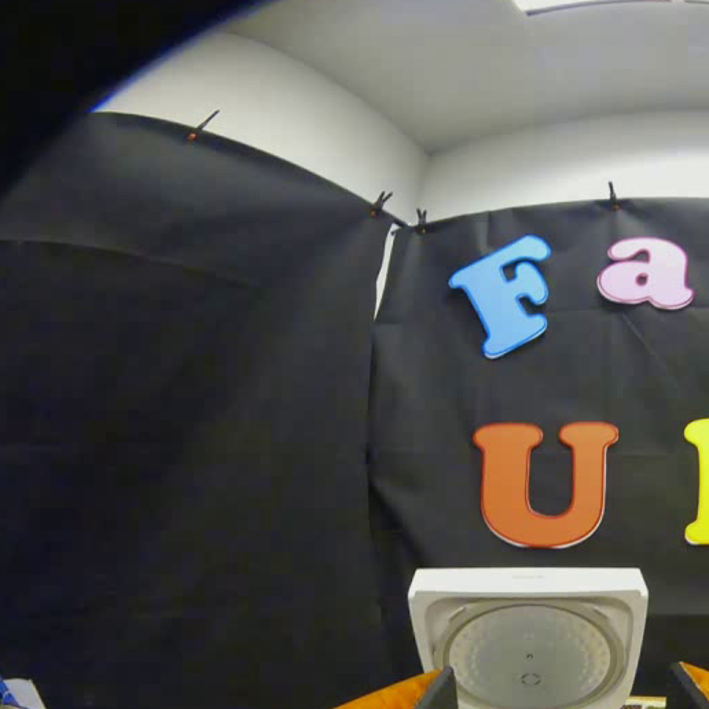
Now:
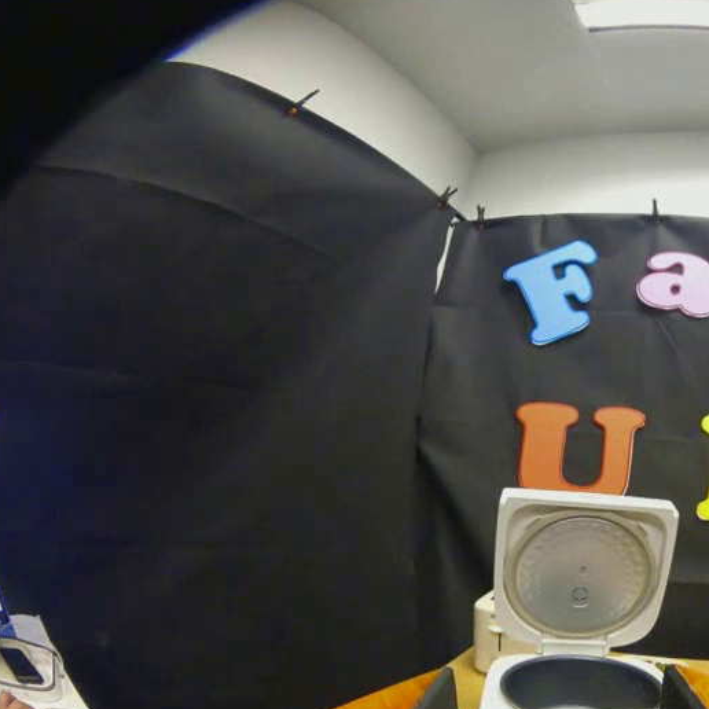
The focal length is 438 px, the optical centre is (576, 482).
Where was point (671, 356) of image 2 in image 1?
[643, 357]
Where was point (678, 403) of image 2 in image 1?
[655, 411]
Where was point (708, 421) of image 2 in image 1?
[691, 429]
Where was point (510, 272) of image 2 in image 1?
[455, 279]
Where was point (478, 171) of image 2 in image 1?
[429, 173]
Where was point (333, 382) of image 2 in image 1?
[266, 424]
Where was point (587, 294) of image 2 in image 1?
[542, 295]
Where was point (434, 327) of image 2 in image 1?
[378, 349]
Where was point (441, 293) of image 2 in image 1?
[383, 309]
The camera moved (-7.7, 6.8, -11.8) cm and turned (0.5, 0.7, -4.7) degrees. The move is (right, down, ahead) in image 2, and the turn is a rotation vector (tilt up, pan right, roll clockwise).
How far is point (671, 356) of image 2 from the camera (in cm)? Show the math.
Match in image 1: (643, 357)
Lens distortion: too large to triangulate
Depth ~ 99.9 cm
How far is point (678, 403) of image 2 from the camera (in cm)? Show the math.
Match in image 1: (655, 411)
Lens distortion: too large to triangulate
Depth ~ 99.0 cm
